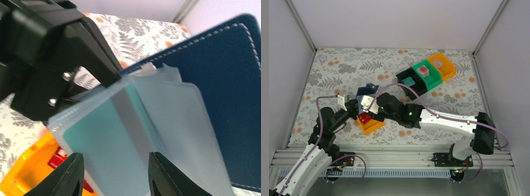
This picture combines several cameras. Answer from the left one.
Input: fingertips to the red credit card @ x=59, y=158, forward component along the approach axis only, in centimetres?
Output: ~13.8 cm
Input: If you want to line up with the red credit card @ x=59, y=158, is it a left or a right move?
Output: left
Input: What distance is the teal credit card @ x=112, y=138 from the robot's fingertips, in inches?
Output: ~0.7 in
